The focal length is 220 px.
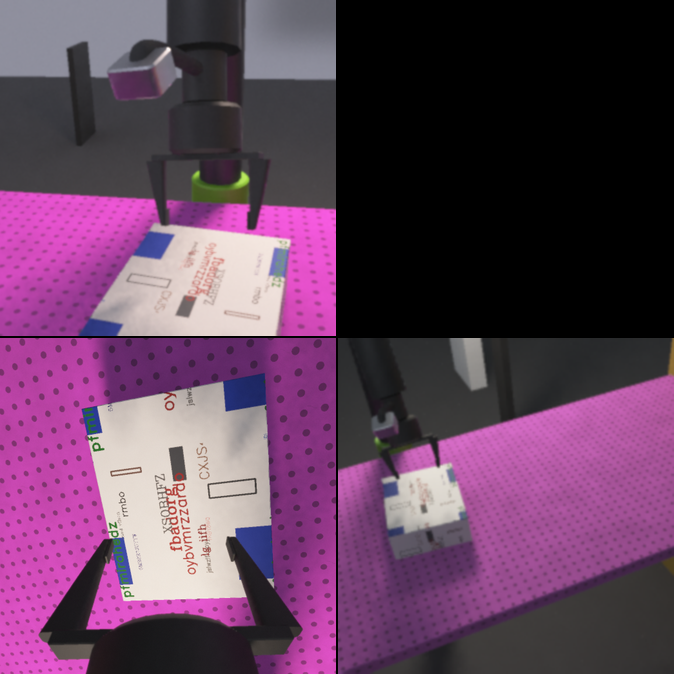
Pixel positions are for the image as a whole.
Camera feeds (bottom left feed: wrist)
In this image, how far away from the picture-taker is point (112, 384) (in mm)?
236

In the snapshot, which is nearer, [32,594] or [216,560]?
[216,560]

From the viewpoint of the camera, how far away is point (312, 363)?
20.2 cm

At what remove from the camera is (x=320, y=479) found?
0.227 metres

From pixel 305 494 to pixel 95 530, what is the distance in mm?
255

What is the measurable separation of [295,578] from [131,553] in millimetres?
200

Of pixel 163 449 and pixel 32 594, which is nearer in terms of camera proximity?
pixel 163 449

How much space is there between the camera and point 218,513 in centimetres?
19.2

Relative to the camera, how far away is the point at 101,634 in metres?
0.094

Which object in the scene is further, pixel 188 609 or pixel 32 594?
pixel 32 594

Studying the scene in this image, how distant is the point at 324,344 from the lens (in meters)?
0.197

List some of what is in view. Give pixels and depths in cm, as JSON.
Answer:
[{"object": "box", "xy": [184, 487], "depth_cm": 19.1}]

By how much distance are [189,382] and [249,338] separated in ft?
0.222

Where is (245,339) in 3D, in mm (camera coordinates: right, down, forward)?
(76, -162, 206)

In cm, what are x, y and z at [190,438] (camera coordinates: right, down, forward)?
(1.9, -5.7, 17.9)

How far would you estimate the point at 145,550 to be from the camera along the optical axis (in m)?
0.213

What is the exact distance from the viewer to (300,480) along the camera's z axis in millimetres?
231
